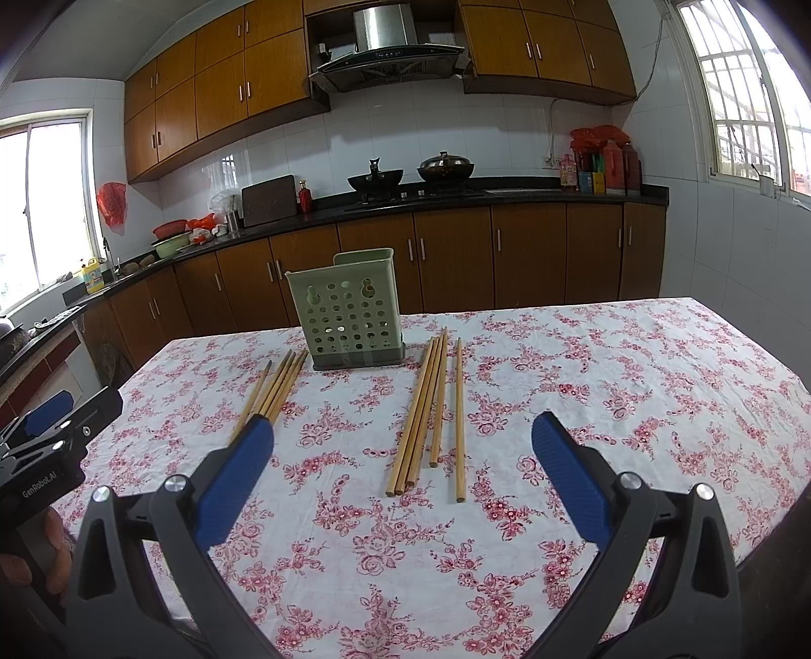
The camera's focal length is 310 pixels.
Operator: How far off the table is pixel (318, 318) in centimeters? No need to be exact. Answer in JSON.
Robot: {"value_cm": 8}
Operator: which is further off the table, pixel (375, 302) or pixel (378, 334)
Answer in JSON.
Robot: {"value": "pixel (375, 302)"}
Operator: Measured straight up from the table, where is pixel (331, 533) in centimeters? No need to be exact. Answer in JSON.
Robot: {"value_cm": 0}
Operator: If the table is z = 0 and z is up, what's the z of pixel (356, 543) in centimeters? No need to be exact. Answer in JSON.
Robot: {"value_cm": 0}
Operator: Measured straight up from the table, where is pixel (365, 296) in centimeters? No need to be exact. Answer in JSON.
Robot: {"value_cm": 10}
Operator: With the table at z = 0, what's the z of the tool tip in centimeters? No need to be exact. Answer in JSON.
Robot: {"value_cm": 13}
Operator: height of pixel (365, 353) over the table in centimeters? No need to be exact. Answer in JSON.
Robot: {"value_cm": 2}
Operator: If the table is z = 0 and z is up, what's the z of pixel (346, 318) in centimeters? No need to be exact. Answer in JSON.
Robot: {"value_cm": 7}
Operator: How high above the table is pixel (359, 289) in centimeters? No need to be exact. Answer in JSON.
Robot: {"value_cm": 11}
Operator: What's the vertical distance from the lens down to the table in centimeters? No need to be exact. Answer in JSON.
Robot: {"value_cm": 22}
